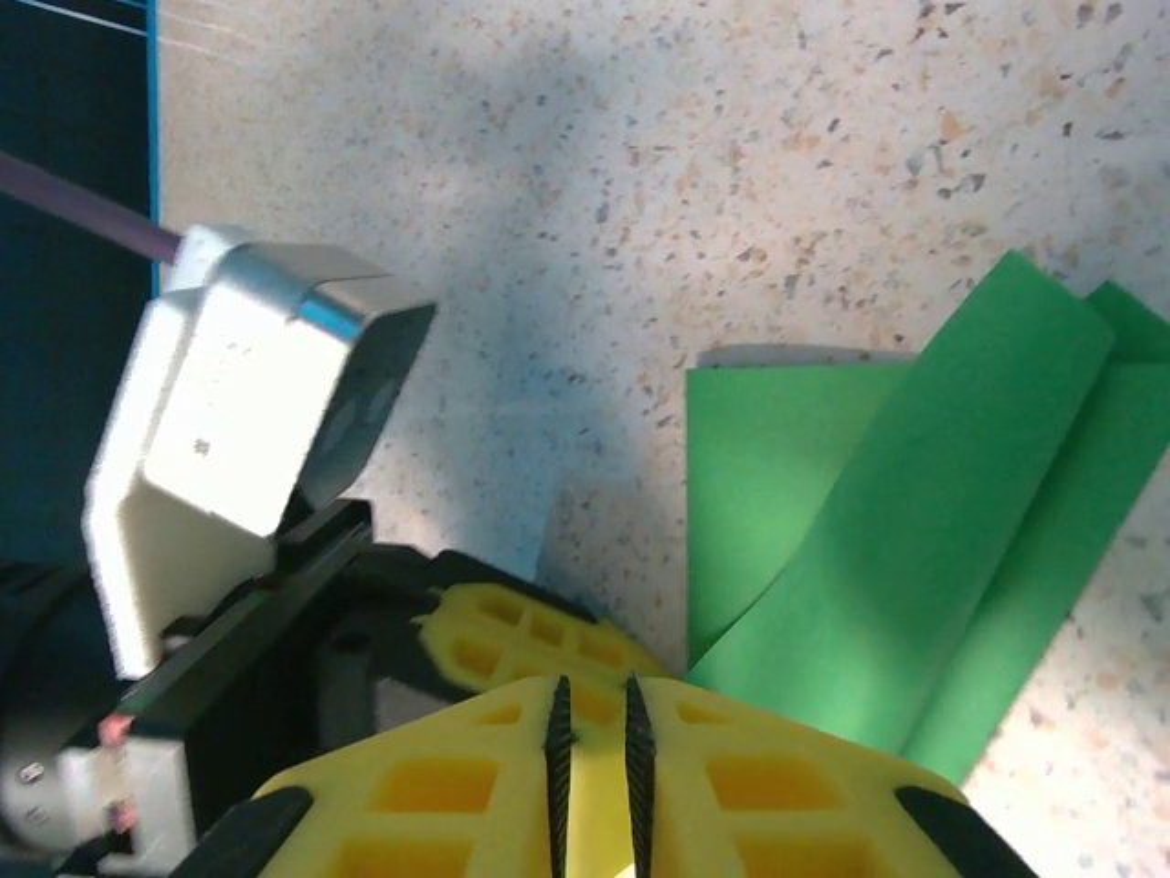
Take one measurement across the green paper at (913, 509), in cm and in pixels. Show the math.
Real size ≈ 2.6 cm
Edges: (847, 462), (996, 568)
Size in pixels = sqrt((996 - 847)^2 + (568 - 462)^2) = 183 px
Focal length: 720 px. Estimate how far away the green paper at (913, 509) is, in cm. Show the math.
Depth = focal length * real size / size in pixels = 720 * 2.6 / 183 = 10.2 cm
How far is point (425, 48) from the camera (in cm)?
21.9
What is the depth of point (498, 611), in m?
0.15
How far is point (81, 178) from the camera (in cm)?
52.7
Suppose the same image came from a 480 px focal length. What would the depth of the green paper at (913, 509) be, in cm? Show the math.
Depth = focal length * real size / size in pixels = 480 * 2.6 / 183 = 6.8 cm
